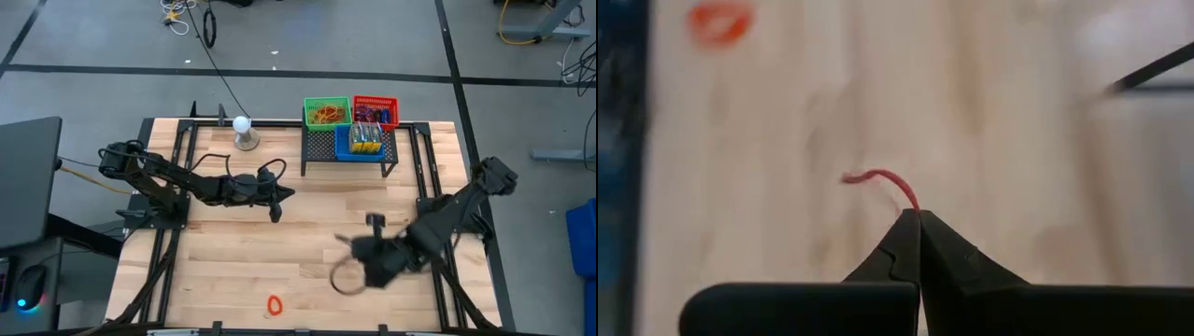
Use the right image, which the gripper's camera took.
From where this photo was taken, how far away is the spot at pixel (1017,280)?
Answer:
About 6.0 cm.
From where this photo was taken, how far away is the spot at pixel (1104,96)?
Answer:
About 35.5 cm.
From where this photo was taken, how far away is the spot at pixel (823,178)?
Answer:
About 30.0 cm.
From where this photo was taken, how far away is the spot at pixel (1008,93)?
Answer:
About 34.0 cm.
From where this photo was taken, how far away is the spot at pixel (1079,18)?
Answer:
About 36.9 cm.
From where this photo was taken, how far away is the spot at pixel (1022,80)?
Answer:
About 34.5 cm.
